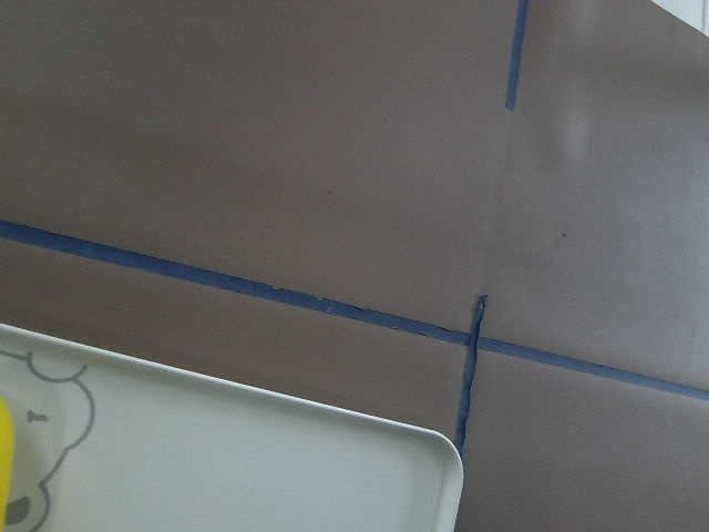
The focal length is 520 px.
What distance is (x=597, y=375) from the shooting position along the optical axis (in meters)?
0.431

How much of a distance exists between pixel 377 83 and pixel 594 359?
285mm

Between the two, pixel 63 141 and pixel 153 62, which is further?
pixel 153 62

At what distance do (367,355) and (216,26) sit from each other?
0.240 metres

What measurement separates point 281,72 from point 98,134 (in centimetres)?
12.5

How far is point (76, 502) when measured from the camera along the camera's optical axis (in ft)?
0.901

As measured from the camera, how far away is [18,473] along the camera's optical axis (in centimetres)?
26.6

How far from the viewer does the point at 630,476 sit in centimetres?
43.1

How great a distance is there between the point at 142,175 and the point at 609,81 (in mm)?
418

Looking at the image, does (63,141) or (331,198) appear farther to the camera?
(331,198)

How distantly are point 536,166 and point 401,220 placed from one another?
140mm

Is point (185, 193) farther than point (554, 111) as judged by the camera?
No

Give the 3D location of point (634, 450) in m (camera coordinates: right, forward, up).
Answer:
(0.237, 0.436, -0.154)

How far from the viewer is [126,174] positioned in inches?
12.06

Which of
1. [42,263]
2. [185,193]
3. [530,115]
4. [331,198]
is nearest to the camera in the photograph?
[42,263]

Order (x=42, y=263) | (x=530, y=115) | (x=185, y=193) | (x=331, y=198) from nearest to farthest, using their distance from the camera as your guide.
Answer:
1. (x=42, y=263)
2. (x=185, y=193)
3. (x=331, y=198)
4. (x=530, y=115)

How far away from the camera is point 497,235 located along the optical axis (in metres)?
0.407

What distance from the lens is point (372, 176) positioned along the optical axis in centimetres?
37.0

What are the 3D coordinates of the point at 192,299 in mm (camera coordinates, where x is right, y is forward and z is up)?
(-99, 312, -19)

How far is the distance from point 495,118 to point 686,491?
0.369 m

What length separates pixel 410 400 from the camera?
1.183ft

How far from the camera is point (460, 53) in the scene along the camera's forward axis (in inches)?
16.27

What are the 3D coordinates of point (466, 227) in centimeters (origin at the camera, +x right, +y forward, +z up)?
(8.6, 39.6, 3.2)
